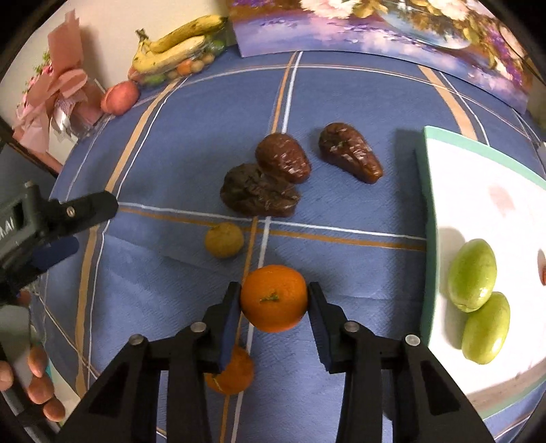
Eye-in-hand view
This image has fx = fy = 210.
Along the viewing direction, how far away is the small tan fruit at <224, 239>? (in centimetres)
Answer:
Close to 14.0 cm.
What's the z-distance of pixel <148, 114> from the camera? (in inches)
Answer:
Around 10.2 in.
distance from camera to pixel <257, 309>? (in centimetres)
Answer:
Estimated at 10.5 cm.
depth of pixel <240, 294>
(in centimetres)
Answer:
Looks like 11.3 cm.
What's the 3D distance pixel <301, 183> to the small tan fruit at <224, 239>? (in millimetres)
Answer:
Around 71 mm.
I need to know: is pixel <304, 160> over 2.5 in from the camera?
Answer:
yes
